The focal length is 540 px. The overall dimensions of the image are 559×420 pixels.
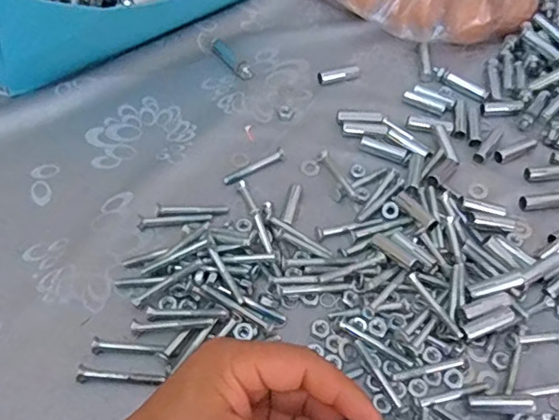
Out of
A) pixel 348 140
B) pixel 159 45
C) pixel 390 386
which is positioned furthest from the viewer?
pixel 159 45

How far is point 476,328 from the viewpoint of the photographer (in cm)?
36.1

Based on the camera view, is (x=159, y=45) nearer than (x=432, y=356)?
No

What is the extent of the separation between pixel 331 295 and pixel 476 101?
0.811 feet

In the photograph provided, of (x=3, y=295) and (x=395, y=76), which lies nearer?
(x=3, y=295)

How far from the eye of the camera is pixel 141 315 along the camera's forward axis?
370 mm

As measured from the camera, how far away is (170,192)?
430 mm

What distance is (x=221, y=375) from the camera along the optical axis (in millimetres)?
251

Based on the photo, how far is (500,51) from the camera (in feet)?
1.796

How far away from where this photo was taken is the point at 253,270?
389 millimetres

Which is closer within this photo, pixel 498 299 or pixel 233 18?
pixel 498 299

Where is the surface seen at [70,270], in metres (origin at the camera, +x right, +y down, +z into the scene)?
(-0.150, 0.044, 0.390)

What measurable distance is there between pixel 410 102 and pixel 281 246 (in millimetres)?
197

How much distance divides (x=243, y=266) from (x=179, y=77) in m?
0.210

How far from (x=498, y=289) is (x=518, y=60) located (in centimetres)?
26.4

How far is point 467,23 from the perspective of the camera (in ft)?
1.742

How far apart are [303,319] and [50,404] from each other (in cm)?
17.2

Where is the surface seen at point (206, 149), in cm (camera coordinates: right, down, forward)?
(-6.1, -5.0, 46.3)

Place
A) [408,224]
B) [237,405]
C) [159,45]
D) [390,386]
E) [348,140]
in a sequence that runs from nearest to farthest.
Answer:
[237,405]
[390,386]
[408,224]
[348,140]
[159,45]

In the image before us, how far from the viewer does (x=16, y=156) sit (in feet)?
1.463

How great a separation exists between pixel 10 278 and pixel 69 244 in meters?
0.046

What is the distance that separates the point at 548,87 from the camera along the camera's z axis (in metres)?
0.518

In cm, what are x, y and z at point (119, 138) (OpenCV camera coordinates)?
(-13.5, -5.9, 46.5)
